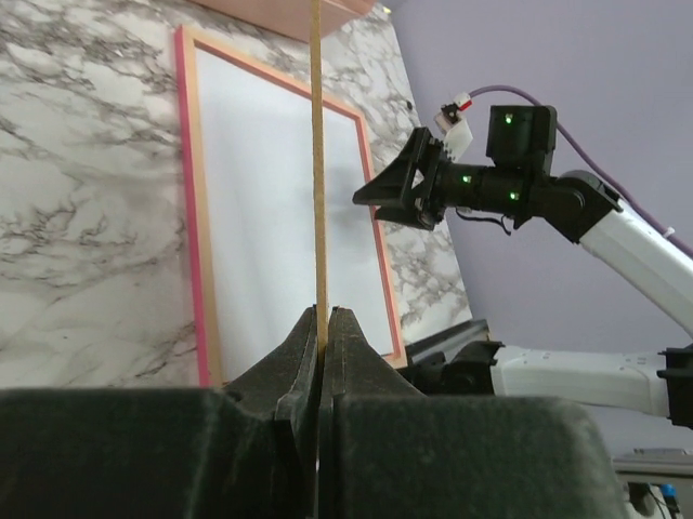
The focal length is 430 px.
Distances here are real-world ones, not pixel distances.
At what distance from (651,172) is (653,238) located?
14.13 inches

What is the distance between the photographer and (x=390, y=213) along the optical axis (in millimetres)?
607

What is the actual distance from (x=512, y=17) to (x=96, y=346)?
0.89 m

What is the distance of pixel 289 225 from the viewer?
0.57 meters

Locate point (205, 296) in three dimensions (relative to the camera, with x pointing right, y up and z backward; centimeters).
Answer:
(-15.0, -3.3, -44.1)

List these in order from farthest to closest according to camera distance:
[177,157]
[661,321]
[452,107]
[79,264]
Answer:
[661,321], [452,107], [177,157], [79,264]

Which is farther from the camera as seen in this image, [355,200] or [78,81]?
[355,200]

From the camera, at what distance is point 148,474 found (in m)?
0.03

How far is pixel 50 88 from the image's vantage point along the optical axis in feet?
1.26

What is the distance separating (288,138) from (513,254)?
0.52 m

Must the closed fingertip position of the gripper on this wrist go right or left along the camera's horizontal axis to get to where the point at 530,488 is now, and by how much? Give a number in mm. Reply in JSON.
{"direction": "right", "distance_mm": 19}

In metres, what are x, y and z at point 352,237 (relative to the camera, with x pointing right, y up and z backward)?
(0.005, 0.043, -0.661)

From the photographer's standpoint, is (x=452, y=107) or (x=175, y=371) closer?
(x=175, y=371)

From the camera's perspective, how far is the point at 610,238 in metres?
0.44

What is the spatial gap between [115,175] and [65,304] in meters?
0.13

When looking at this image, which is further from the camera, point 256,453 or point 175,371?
point 175,371

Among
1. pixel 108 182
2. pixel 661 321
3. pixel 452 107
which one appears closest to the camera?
pixel 108 182

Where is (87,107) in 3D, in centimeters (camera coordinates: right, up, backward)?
(-25.3, 15.2, -40.5)

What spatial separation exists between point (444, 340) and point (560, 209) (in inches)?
15.85

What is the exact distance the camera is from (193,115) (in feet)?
1.58

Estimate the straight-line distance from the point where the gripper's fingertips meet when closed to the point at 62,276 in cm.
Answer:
31.4

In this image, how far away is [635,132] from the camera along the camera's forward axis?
70.6 centimetres

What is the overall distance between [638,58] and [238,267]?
2.381ft

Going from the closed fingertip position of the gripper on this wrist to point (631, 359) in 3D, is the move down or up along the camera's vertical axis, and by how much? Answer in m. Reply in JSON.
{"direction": "down", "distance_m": 0.092}

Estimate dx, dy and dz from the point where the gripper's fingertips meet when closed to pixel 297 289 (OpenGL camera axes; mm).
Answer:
(-61, -13, -401)

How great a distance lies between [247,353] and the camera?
47.3 centimetres

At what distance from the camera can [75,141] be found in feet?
1.28
